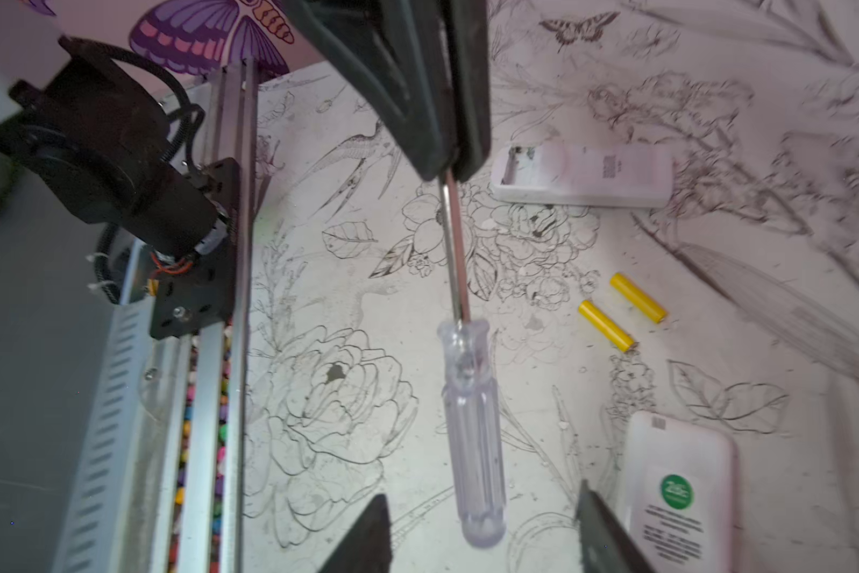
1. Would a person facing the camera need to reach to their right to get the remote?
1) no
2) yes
1)
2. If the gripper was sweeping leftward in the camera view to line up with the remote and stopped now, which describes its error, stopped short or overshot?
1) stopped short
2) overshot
2)
